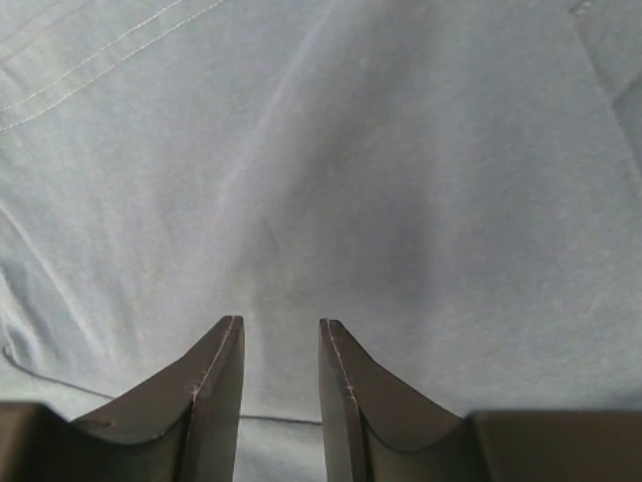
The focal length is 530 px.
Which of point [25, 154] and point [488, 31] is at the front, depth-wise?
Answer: point [488, 31]
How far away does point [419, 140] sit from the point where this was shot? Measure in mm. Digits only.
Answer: 153
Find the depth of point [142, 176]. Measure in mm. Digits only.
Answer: 177
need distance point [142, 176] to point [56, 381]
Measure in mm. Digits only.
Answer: 87
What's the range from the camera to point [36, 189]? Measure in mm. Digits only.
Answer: 188
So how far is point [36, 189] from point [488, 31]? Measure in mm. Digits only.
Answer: 158
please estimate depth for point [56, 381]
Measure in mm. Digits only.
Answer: 194
